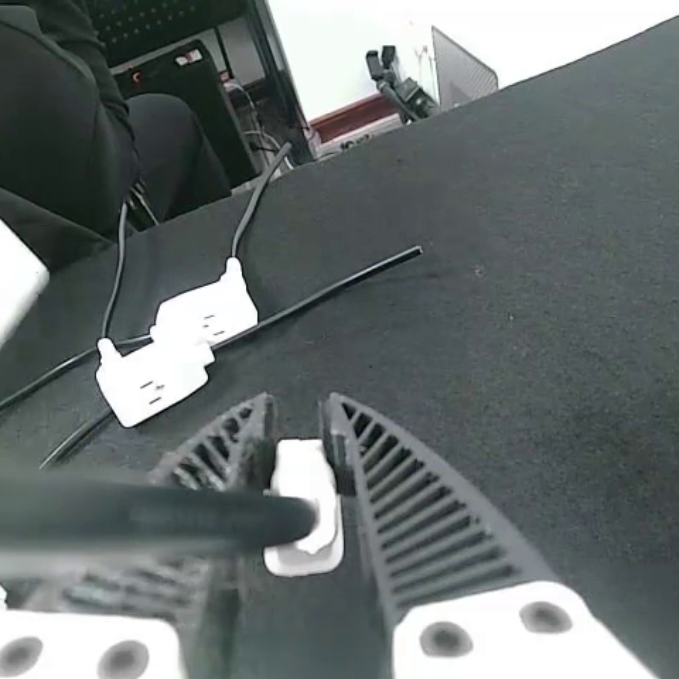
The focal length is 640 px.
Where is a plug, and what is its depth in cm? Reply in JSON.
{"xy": [146, 381], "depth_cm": 31.7}
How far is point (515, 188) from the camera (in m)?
0.364
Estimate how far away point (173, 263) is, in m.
0.412
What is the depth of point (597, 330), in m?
0.286
